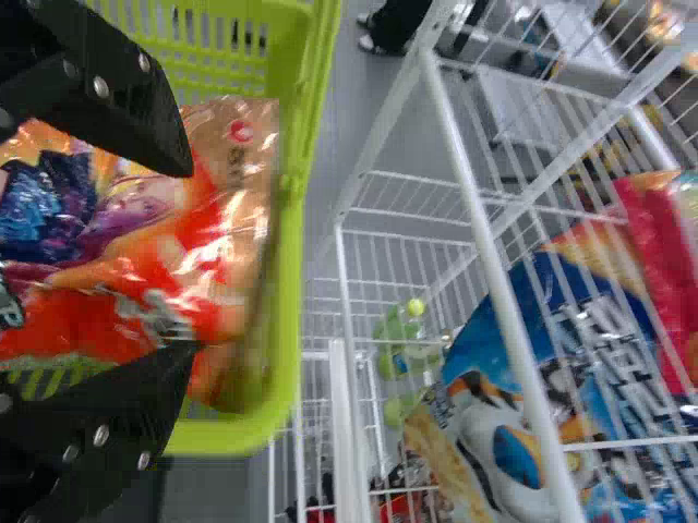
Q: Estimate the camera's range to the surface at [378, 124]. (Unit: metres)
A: 0.474 m
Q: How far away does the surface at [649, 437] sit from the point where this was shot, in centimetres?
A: 30.7 cm
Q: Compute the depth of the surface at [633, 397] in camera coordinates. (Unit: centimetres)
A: 31.5 cm
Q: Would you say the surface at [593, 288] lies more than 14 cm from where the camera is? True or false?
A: true
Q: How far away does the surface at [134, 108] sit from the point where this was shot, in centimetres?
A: 12.1 cm
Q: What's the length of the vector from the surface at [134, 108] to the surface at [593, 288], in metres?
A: 0.338 m
